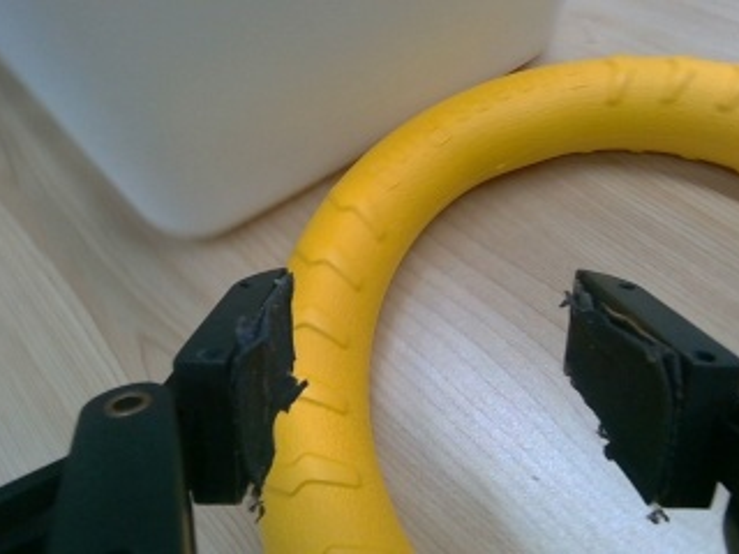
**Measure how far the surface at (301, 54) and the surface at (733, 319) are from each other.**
I get 19.6 centimetres.

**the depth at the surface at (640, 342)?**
Maybe 7.6 centimetres.

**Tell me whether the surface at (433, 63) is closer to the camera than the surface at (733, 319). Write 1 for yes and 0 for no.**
0

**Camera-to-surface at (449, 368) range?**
Roughly 19.7 centimetres from the viewpoint.

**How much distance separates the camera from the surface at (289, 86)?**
Somewhere near 19.0 centimetres.

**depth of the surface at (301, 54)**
Close to 18.3 centimetres.

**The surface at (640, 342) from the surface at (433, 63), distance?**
About 18.3 centimetres apart.

